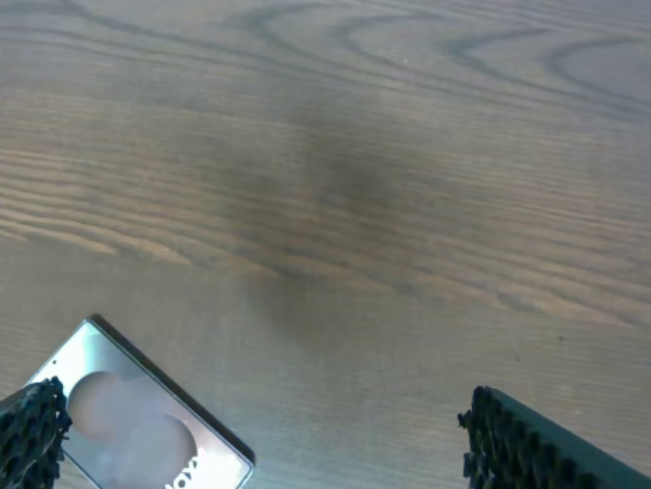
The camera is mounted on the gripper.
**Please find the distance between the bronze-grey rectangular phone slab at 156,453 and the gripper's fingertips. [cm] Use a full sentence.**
The distance separating the bronze-grey rectangular phone slab at 156,453 from the fingertips is 25.0 centimetres.

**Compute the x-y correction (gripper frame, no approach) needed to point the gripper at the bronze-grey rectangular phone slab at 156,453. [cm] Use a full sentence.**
To line the gripper up with the bronze-grey rectangular phone slab at 156,453 in its own frame, it should move 8.2 centimetres to the left and 18.6 centimetres down.

